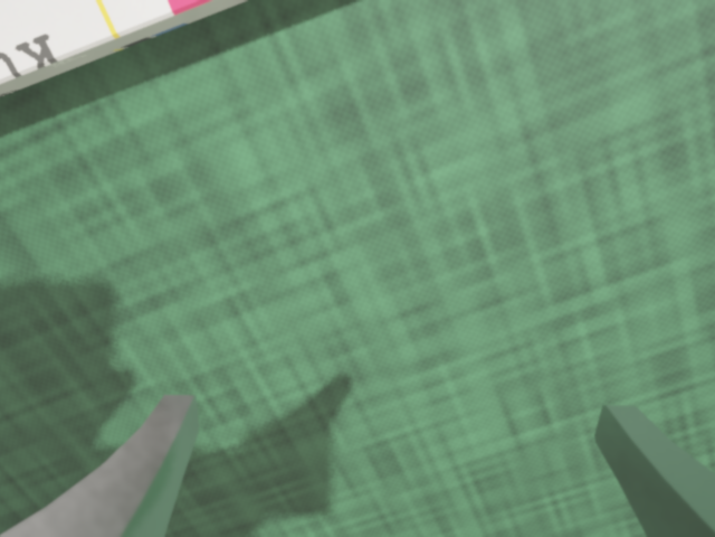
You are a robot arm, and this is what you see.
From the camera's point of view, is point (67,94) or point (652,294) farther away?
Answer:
point (652,294)
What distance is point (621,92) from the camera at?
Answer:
about 14.7 cm
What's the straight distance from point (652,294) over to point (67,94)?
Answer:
about 18.5 cm
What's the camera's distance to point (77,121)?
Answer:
about 14.5 cm
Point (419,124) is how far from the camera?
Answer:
about 14.9 cm
